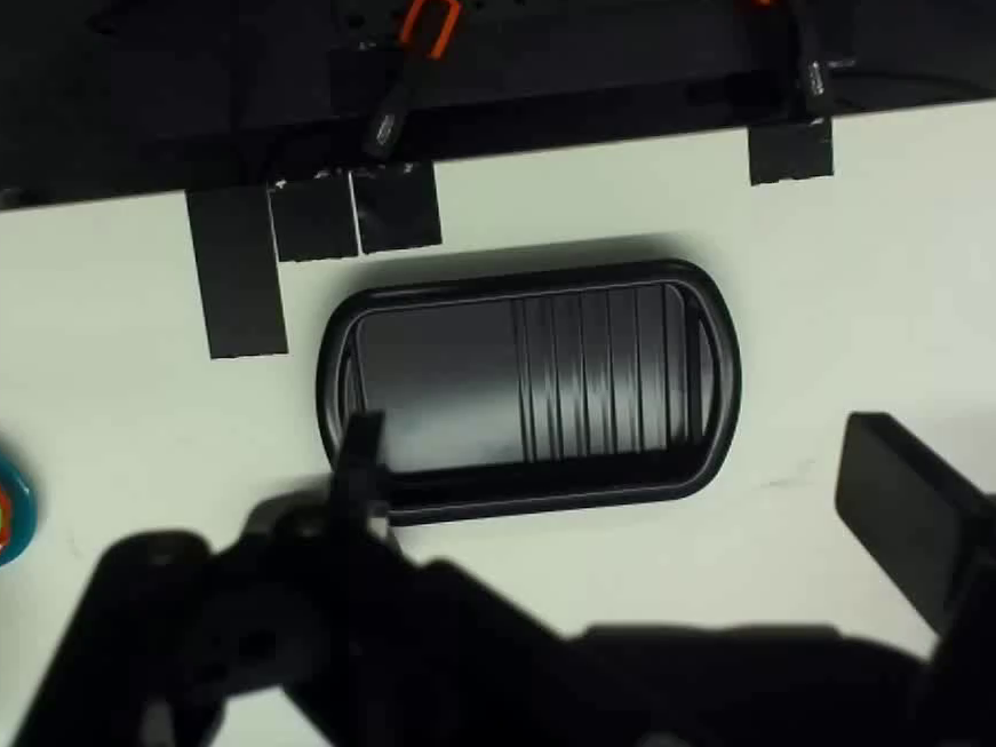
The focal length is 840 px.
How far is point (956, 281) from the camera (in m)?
0.532
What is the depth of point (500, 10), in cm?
52.0
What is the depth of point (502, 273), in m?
0.528
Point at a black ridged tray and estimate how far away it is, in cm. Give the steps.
Position in the image: (532, 500)
Opposite edges: (317, 414), (741, 372)
Size in the image = √((741 - 317)² + (414 - 372)²) = 426 px
Physical size ≈ 26.3 cm
Depth = focal length · physical size / size in the image = 840 · 26.3 / 426 = 51.9 cm
